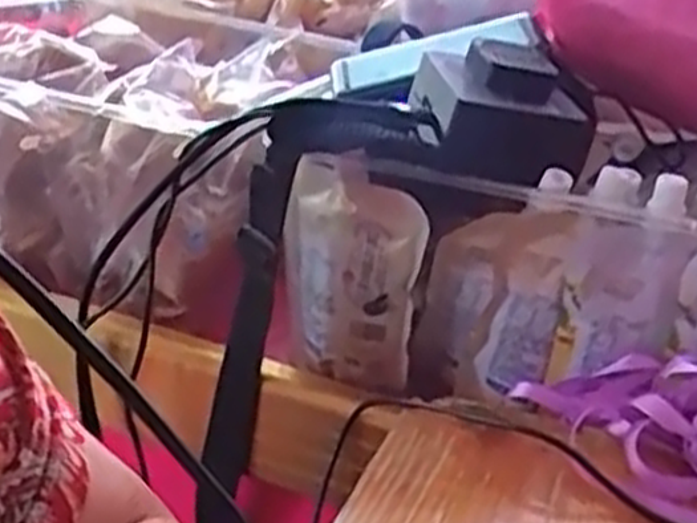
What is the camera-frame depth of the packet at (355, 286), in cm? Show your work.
Edge pixels: (353, 153), (319, 372)
True size parallel to the image plane ≈ 12.3 cm
Apparent size = √((353 - 319)² + (372 - 153)²) = 222 px
Focal length ≈ 1030 px
Distance from the camera = focal length · true size / apparent size = 1030 · 12.3 / 222 = 57.1 cm
